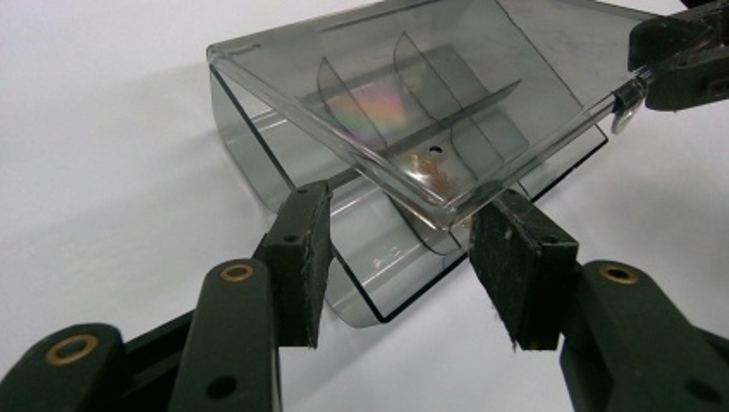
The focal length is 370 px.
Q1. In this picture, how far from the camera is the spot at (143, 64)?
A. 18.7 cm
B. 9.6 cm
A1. A

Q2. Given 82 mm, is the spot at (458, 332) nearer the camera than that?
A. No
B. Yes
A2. A

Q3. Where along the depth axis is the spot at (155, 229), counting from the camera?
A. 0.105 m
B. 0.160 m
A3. B

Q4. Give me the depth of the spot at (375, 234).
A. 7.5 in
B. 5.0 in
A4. A

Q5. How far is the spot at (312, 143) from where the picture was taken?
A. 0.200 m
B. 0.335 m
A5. A

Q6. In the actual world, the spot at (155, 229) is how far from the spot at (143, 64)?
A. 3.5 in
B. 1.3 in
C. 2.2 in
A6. A

